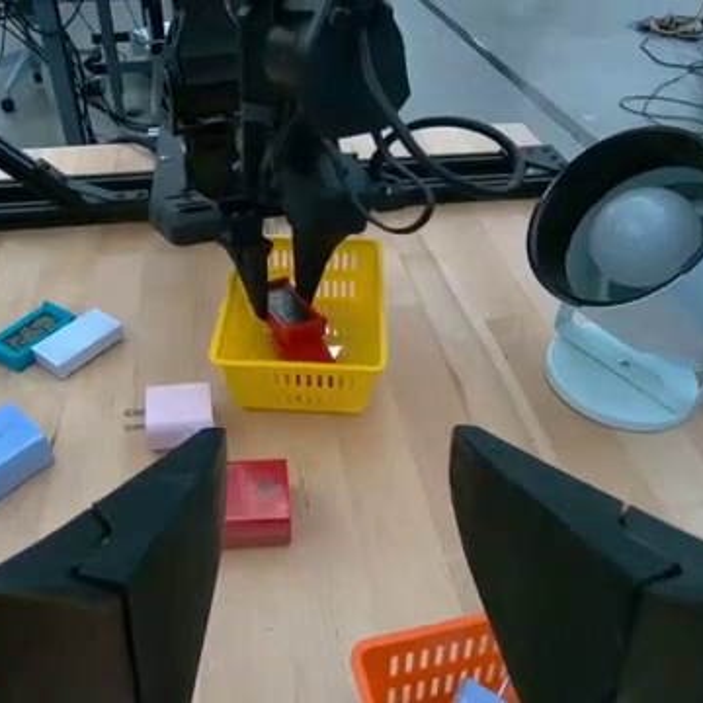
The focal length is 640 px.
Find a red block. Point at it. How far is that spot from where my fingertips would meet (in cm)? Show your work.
Where the fingertips would meet: pixel (348, 455), depth ≈ 10.9 cm
Red block: pixel (260, 504), depth ≈ 35.7 cm
Ahead = object depth - fingertip depth = 35.7 - 10.9 = 24.8 cm
Right of the fingertips ≈ -2.5 cm
Down from the fingertips ≈ 7.0 cm
Straight-line distance = sqrt(ahead^2 + right^2 + down^2) = sqrt(24.8^2 + (-2.5)^2 + 7.0^2) = 25.9 cm
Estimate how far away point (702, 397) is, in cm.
41.6
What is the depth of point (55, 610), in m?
0.046
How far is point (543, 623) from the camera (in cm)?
7.6
